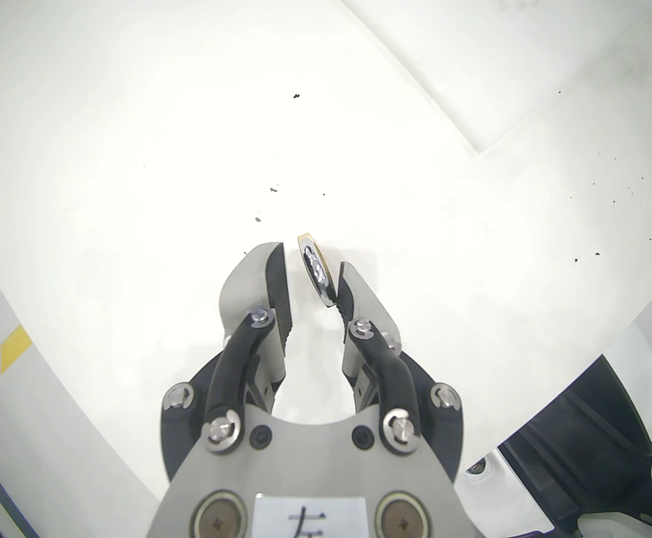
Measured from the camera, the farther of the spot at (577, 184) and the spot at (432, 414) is the spot at (577, 184).
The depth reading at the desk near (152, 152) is 0.17 metres.
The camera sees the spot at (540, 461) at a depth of 0.50 metres.
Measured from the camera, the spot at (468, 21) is 0.16 metres away.
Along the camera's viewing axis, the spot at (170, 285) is 0.18 metres out.
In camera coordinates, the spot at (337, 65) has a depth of 0.17 metres.
